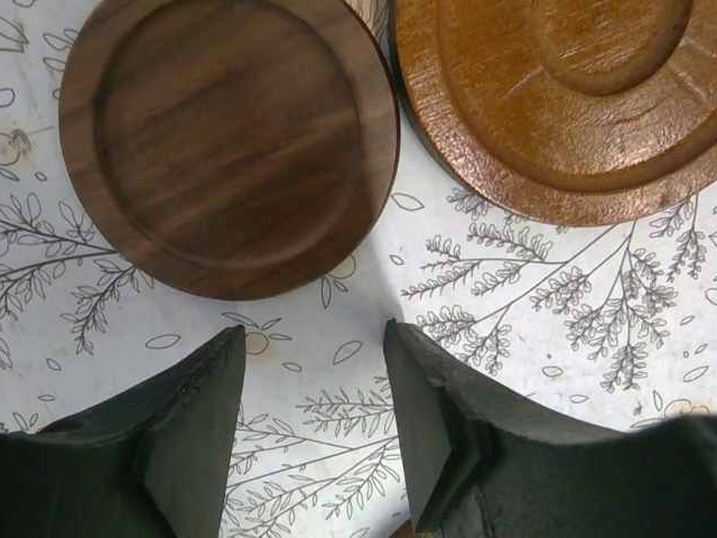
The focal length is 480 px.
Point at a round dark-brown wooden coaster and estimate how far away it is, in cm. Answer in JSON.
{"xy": [231, 105], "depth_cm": 12.5}
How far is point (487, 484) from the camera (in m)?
0.06
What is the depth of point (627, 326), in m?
0.15
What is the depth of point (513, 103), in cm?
12.5
